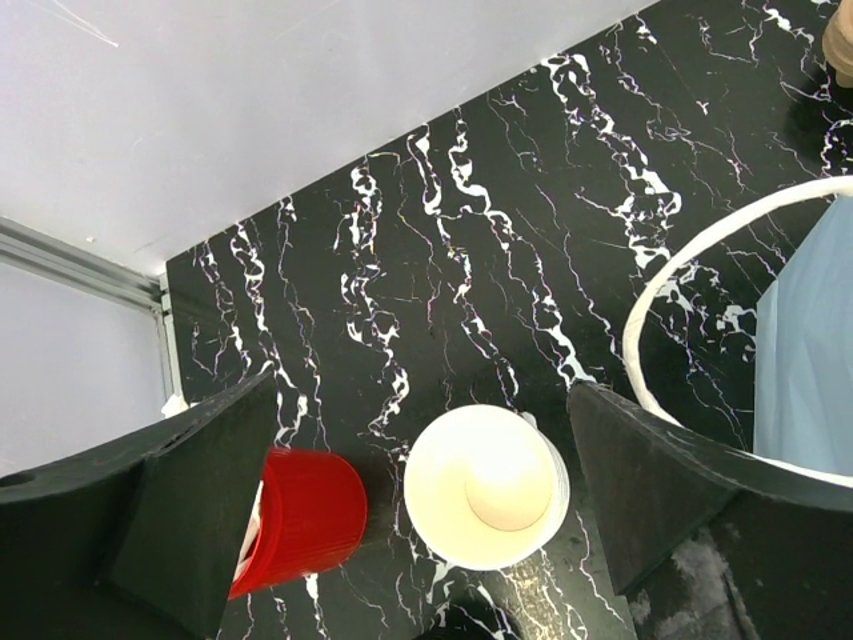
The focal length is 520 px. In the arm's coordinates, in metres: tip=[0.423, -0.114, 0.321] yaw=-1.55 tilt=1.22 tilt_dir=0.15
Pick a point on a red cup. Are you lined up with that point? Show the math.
Red cup: at (300, 515)
Spot straight below the gripper: (547, 464)
Gap right in the image ~ -0.163 m
Gap up in the image ~ -0.041 m
Image right, in the arm's axes = (cos(yaw), sin(yaw)) = (cos(-1.55), sin(-1.55)) = (0.021, -1.000)
Image up, in the arm's axes = (-sin(yaw), cos(yaw)) = (1.000, 0.021)
Move = gap right * image right + gap up * image up = -0.163 * (0.021, -1.000) + (-0.041) * (1.000, 0.021) = (-0.044, 0.162) m
Target = tip + move = (0.423, -0.114) + (-0.044, 0.162) = (0.379, 0.048) m
Distance to move = sqrt((-0.044)**2 + 0.162**2) = 0.168 m
Lined up (within 0.02 m)? 0.168 >= 0.02, so no
